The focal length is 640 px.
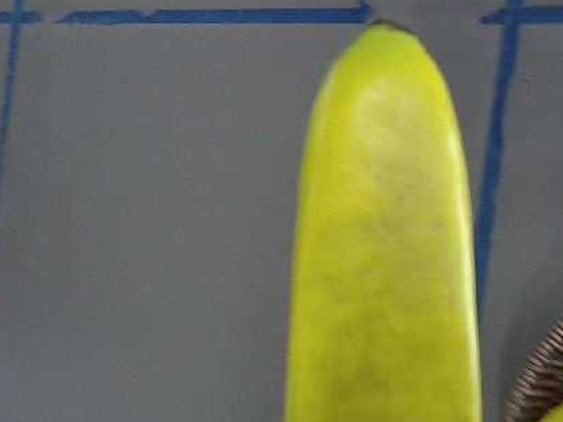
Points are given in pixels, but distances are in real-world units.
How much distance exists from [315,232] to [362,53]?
0.04 meters

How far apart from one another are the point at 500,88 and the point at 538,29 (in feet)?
0.13

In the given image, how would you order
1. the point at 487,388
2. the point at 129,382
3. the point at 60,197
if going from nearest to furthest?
1. the point at 487,388
2. the point at 129,382
3. the point at 60,197

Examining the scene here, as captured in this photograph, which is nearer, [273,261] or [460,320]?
[460,320]

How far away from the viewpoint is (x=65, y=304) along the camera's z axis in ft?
1.66

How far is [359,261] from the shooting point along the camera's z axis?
0.11m

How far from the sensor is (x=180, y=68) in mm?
472

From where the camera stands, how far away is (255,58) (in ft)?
1.46

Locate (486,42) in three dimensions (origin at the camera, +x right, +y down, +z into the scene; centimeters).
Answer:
(12.2, -10.0, 37.7)

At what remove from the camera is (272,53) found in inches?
17.30

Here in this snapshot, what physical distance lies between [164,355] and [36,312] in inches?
4.98

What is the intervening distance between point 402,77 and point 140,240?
0.38 metres

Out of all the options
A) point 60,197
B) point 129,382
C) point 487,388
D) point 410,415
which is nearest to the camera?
point 410,415

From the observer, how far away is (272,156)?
1.425 feet

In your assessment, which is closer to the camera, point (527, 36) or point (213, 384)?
point (527, 36)

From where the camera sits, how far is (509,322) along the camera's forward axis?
1.181ft

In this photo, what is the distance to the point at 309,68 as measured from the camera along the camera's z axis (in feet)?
1.40

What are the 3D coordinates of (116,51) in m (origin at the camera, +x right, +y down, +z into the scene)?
(-0.125, -0.121, 0.498)

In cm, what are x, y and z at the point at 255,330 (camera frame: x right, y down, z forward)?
(-1.7, 8.1, 43.1)

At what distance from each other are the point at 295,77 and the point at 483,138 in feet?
0.43

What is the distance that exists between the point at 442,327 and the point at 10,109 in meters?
0.51

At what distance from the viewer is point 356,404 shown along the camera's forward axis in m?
0.11

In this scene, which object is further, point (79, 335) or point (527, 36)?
point (79, 335)
